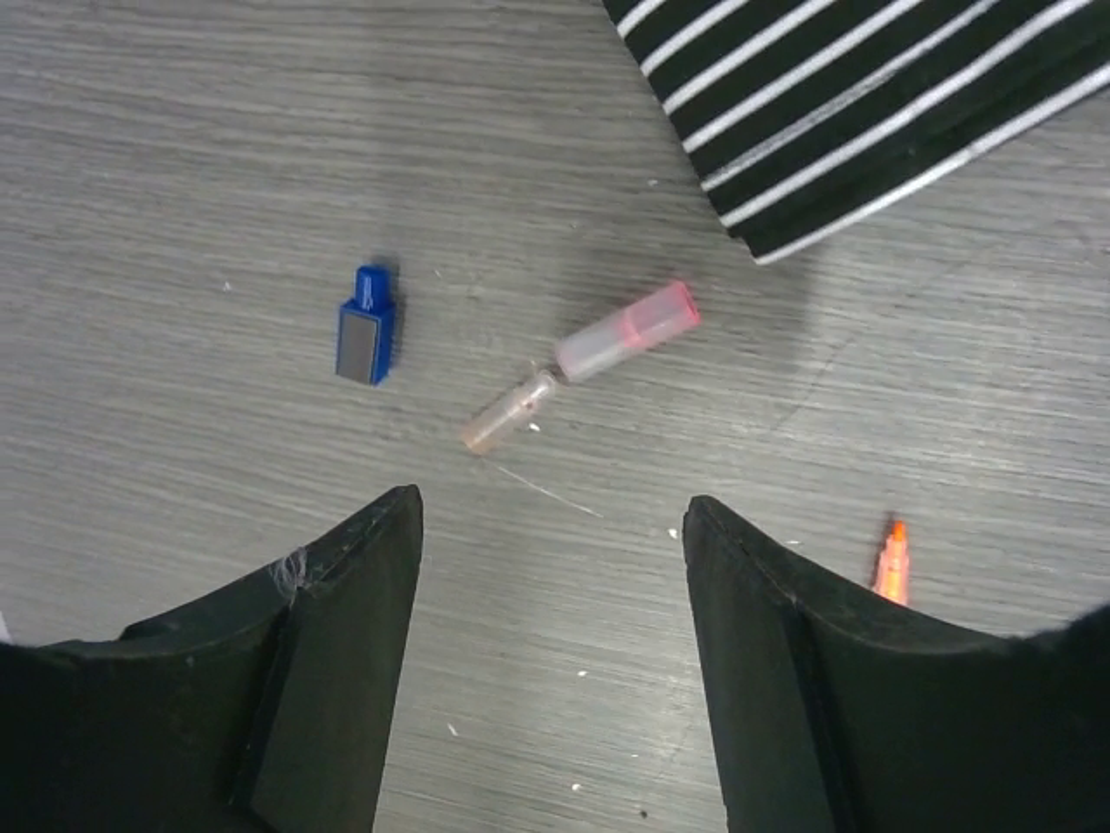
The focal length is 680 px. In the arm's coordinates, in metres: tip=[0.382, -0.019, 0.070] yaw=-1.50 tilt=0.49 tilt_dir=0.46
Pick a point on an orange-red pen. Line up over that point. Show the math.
Orange-red pen: at (892, 573)
Going straight down, the gripper lands at: (586, 396)
Gap right in the picture ≈ 0.094 m
Gap up in the picture ≈ -0.045 m
Picture right, in the arm's axes = (cos(yaw), sin(yaw)) = (cos(-1.50), sin(-1.50)) = (0.071, -0.997)
Picture up, in the arm's axes = (-sin(yaw), cos(yaw)) = (0.997, 0.071)
Move = gap right × picture right + gap up × picture up = 0.094 × (0.071, -0.997) + (-0.045) × (0.997, 0.071) = (-0.038, -0.097) m
Target = tip + move = (0.382, -0.019) + (-0.038, -0.097) = (0.344, -0.116) m
Distance to move = √((-0.038)² + (-0.097)²) = 0.104 m
Lined up before moving (within 0.02 m)? 0.104 ≥ 0.02, so no
